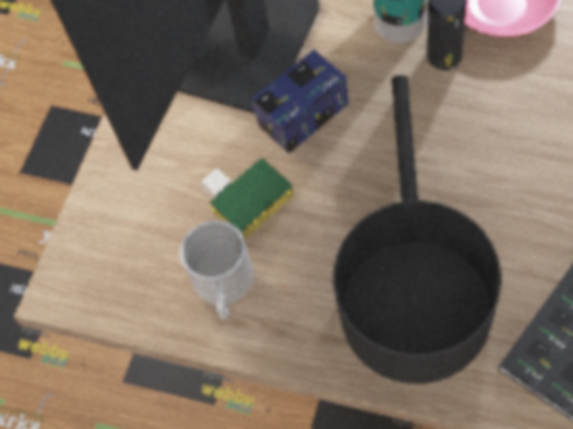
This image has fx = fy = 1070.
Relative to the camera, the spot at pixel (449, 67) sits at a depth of 1.50 m.
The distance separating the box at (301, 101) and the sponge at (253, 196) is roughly 0.14 m.
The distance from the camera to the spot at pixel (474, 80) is 1.50 m.
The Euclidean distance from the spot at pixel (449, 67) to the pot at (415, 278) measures 0.32 m.
